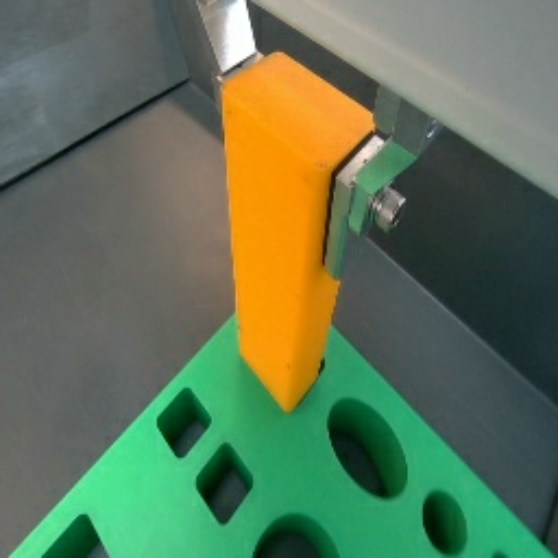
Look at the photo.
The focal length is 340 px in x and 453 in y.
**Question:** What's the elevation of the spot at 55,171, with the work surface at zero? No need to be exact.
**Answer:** ~0.00 m

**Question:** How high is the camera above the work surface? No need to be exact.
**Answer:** ~0.27 m

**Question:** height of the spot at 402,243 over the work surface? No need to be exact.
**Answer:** ~0.02 m

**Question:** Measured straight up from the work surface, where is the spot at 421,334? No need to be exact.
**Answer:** ~0.00 m

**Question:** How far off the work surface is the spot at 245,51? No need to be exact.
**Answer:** ~0.20 m

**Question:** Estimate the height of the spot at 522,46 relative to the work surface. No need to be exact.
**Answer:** ~0.24 m

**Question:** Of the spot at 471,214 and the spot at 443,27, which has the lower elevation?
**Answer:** The spot at 471,214

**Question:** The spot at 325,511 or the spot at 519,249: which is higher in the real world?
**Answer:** The spot at 519,249

